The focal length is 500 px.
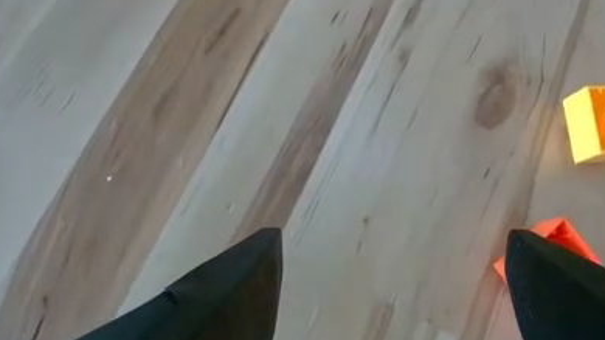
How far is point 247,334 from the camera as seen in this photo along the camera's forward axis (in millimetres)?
82

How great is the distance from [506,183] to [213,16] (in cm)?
15.5

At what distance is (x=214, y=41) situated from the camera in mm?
230

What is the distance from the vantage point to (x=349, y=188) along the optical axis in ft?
0.722

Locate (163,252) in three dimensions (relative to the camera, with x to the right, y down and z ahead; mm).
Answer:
(-55, 33, 210)

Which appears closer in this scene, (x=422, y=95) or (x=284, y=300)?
(x=284, y=300)

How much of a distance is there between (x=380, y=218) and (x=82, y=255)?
12.1 cm

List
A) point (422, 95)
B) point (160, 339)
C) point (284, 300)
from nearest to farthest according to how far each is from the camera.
point (160, 339) → point (284, 300) → point (422, 95)

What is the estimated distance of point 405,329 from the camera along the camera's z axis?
8.24 inches

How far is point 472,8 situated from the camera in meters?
0.244

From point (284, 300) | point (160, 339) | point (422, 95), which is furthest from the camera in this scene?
point (422, 95)

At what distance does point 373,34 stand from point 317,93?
4.1 centimetres

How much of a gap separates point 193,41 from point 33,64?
0.066 metres

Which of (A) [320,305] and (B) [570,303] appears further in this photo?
(A) [320,305]

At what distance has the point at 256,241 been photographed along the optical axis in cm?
10.0

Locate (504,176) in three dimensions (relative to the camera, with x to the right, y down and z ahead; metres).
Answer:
(0.095, 0.003, 0.226)

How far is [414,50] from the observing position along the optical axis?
0.237 m

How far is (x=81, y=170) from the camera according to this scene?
21.4 centimetres

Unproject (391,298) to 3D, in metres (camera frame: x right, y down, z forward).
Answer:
(0.038, 0.055, 0.212)

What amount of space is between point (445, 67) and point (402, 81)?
0.023m

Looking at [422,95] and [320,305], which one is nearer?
[320,305]

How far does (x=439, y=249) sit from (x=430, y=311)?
0.027 m

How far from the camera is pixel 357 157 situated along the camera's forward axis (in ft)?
0.733
